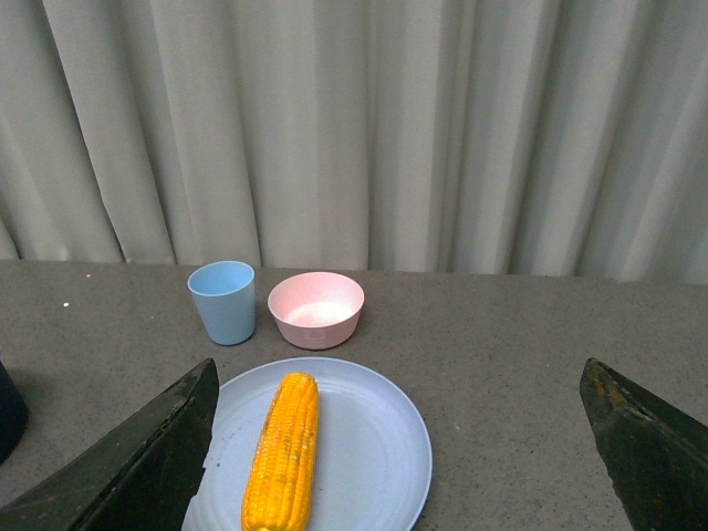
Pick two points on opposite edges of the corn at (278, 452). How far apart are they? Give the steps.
Real span ~ 4.7 cm
Edge pixels: (257, 450), (314, 456)
Span in the image = sqrt((314 - 257)**2 + (456 - 450)**2) = 57 px
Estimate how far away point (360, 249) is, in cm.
69.4
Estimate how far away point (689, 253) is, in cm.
64.7
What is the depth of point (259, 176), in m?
0.650
